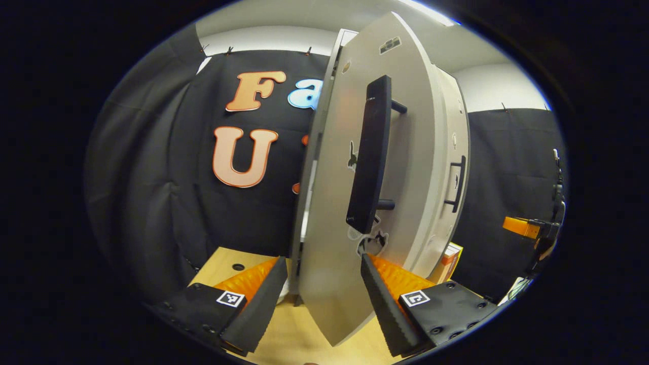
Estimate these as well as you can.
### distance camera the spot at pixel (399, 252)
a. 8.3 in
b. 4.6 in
b.

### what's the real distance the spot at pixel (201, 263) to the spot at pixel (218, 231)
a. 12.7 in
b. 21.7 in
a.

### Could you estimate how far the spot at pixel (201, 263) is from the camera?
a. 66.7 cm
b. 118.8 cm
a.

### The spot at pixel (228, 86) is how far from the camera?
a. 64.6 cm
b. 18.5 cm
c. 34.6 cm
a.

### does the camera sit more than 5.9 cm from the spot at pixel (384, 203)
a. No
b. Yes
b.

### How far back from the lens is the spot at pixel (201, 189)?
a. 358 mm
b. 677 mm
b.

